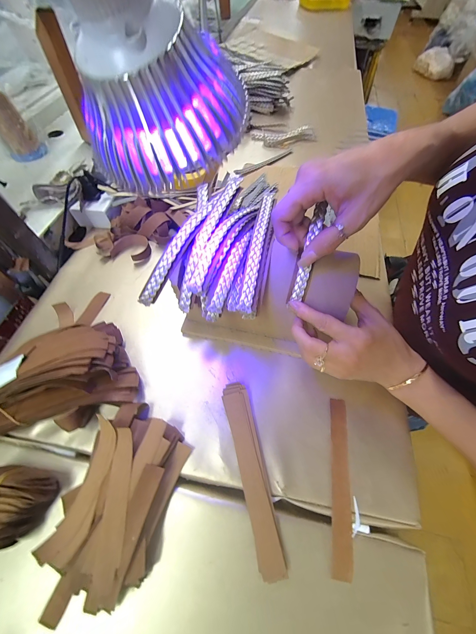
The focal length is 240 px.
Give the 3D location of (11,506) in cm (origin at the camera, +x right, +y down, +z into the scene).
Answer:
(-20.3, 17.1, 21.7)

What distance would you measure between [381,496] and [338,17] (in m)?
1.818

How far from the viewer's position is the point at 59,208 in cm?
42.1

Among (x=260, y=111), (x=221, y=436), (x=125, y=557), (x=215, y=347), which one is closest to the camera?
(x=125, y=557)

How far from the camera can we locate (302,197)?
0.673ft

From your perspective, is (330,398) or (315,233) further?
(330,398)

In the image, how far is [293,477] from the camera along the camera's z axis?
10.24 inches

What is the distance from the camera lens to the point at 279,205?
8.50 inches

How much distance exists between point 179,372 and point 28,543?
0.211 m

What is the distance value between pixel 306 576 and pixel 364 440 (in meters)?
0.140

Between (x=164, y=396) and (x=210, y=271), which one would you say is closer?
(x=210, y=271)

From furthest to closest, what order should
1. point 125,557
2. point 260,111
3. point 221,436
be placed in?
point 260,111, point 221,436, point 125,557

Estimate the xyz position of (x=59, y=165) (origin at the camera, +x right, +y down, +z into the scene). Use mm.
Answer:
(-377, -322, 512)

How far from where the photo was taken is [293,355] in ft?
1.045

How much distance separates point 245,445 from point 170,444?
0.265 feet

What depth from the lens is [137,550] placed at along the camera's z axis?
0.698ft

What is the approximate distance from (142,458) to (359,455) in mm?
234

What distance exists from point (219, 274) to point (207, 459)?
203mm

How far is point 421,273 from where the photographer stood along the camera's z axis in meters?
0.270

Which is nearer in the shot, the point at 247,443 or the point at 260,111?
the point at 247,443

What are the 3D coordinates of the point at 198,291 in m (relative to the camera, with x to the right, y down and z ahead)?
(-0.039, -0.025, 0.238)

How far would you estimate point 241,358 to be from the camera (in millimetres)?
325

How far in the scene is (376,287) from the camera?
15.25 inches
